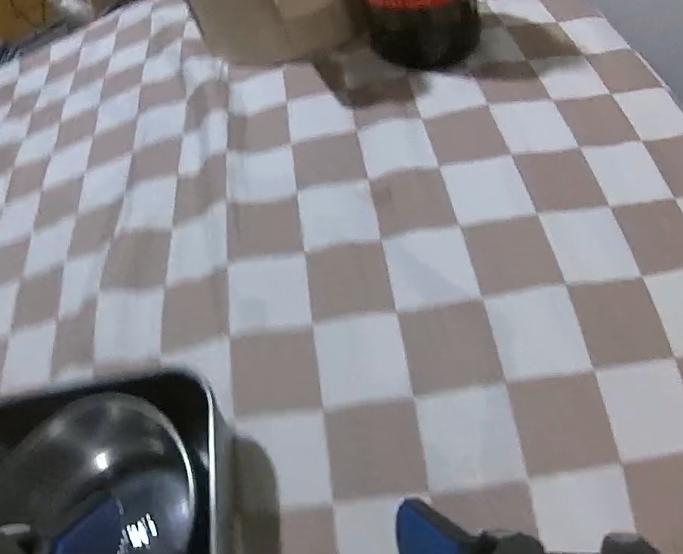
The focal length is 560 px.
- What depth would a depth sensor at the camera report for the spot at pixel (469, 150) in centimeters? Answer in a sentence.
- That's 28.3 centimetres.
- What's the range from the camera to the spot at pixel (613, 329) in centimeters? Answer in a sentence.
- It's roughly 21.9 centimetres from the lens.
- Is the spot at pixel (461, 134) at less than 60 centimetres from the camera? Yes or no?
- yes
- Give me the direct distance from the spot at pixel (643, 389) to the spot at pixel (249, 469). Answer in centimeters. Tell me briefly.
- Best guess: 16.6 centimetres.
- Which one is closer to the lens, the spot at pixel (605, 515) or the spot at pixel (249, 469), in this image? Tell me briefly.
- The spot at pixel (605, 515), by the look of it.
